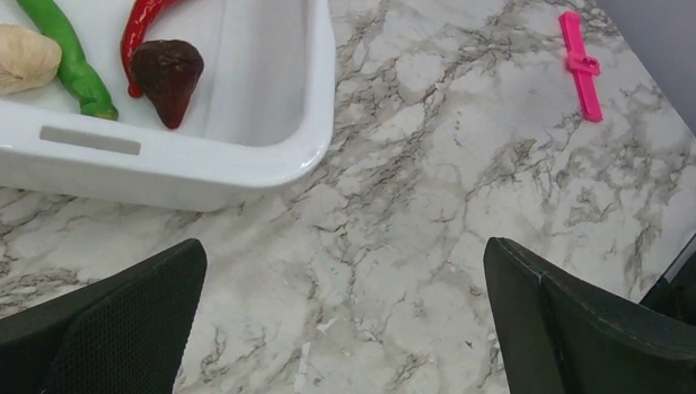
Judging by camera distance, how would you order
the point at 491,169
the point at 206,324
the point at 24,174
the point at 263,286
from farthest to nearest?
the point at 491,169, the point at 263,286, the point at 206,324, the point at 24,174

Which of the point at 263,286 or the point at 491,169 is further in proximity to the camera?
the point at 491,169

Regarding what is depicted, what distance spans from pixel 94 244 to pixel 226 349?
112 mm

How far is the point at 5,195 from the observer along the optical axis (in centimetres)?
31.9

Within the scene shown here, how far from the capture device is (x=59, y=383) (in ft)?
0.265

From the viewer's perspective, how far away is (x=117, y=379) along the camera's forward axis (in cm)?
9.9

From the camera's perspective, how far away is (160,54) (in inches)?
13.44

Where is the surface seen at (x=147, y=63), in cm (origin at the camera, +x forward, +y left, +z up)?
(34.1, 13.9, 9.2)

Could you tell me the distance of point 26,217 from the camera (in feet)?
1.051

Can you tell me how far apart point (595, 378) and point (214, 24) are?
41.7cm

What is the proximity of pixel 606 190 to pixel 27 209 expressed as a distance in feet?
1.827

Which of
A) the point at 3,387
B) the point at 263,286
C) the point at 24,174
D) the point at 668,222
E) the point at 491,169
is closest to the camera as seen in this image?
the point at 3,387

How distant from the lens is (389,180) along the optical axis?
44.0 cm

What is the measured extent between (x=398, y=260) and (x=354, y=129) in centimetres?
12.4

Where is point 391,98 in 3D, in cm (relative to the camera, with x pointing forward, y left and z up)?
(47.5, -4.3, 9.6)

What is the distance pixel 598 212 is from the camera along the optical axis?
533mm

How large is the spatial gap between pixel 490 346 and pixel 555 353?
0.349 metres

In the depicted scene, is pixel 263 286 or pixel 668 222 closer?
pixel 263 286

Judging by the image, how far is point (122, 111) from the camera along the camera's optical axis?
0.362 meters

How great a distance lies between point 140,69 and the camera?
34.3cm

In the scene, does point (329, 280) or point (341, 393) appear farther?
point (329, 280)

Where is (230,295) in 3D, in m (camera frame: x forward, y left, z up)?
(0.352, 0.083, -0.070)

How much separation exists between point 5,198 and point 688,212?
711 mm
